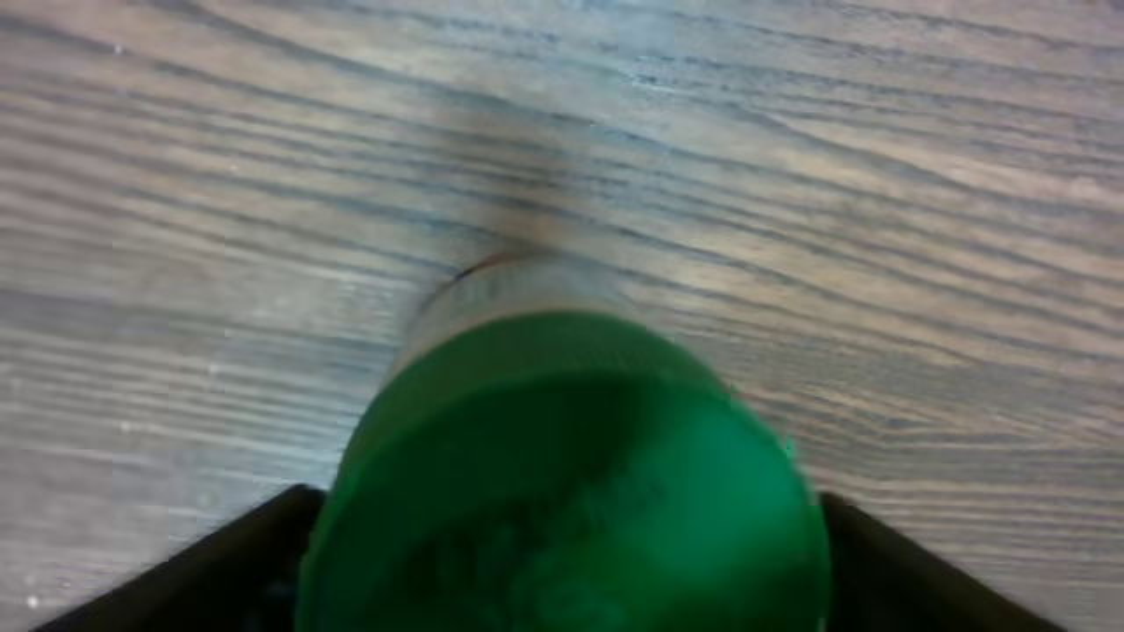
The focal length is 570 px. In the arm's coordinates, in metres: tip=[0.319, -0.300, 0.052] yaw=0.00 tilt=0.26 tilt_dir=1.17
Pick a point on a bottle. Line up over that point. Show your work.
Bottle: pixel (562, 474)
Going straight down, the gripper lands at: (537, 396)
Error right in the image ≈ -0.002 m
Error up in the image ≈ 0.023 m (as if seen from straight overhead; perspective puts the point's pixel below the landing spot)
Image right, in the arm's axes = (cos(yaw), sin(yaw)) = (cos(0.00), sin(0.00)) = (1.000, 0.000)
Image up, in the arm's axes = (-sin(yaw), cos(yaw)) = (0.000, 1.000)
Move = error right × image right + error up × image up = -0.002 × (1.000, 0.000) + 0.023 × (0.000, 1.000) = (-0.002, 0.023) m
Target = tip + move = (0.319, -0.300) + (-0.002, 0.023) = (0.317, -0.277) m
Length of the move = √((-0.002)² + 0.023²) = 0.023 m
Lined up before the move (within 0.02 m)? 0.023 ≥ 0.02, so no
